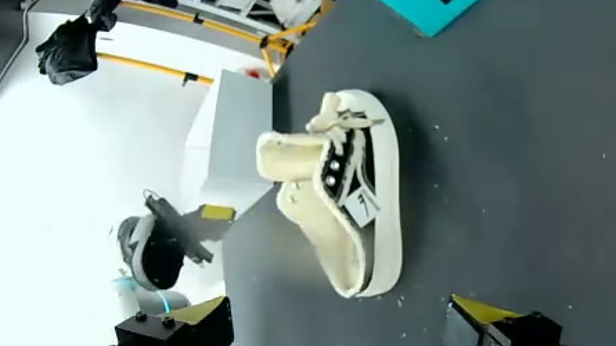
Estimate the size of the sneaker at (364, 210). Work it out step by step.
Physical size ≈ 18.8 cm
Opposite edges: (308, 122), (401, 267)
Apparent size = sqrt((401 - 308)^2 + (267 - 122)^2) = 172 px
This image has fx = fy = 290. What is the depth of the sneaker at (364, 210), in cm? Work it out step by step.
Depth = focal length * physical size / apparent size = 290 * 18.8 / 172 = 31.7 cm
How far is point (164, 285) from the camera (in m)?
0.320
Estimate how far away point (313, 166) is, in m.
0.321
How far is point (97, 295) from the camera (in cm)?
106.1
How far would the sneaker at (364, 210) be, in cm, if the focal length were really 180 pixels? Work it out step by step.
Depth = focal length * physical size / apparent size = 180 * 18.8 / 172 = 19.7 cm
